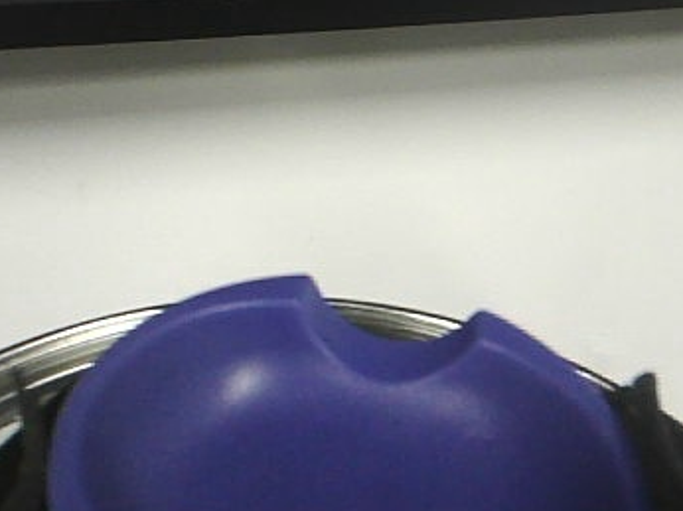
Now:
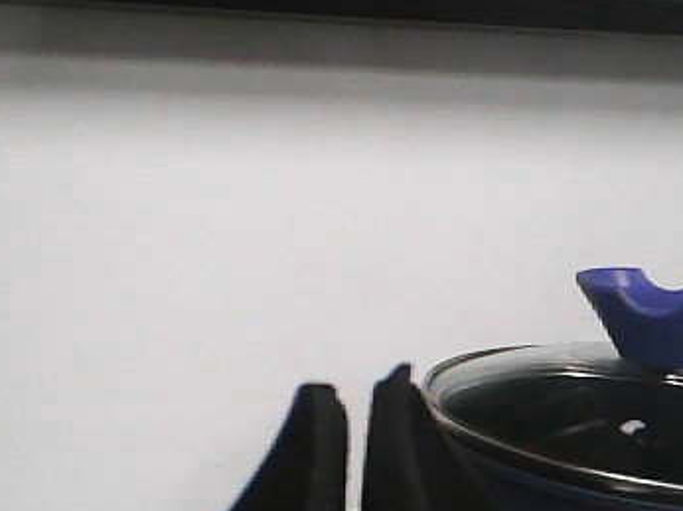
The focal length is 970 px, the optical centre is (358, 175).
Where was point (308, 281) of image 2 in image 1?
hidden
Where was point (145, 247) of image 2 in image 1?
[45, 315]
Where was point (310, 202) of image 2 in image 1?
[254, 235]
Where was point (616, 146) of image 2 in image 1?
[640, 122]
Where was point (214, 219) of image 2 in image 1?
[131, 272]
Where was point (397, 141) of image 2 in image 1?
[361, 147]
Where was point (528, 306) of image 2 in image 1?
[528, 320]
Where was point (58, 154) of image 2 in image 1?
out of view
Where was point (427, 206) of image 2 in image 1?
[402, 221]
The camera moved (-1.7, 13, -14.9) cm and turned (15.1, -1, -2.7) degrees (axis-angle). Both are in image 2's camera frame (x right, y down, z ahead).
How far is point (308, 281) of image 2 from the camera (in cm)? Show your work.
In image 1: hidden, so can't triangulate
Depth ≈ 59.4 cm
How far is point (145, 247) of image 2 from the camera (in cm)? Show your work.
In image 1: (45, 315)
Lens distortion: small
Without the rotation = (45, 315) rotated by (-15.1, 1, 2.7) degrees = (28, 575)
Disparity in y = 575 - 247 = 328 px
Pixels from centre = 575 - 175 = 400 px
Depth = (focal length * move down - pixels from centre * move ahead) / disparity = (970 * 13 - 400 * (-14.9)) / 328 = (12610 - (-5960)) / 328 = 18570 / 328 = 56.6 cm
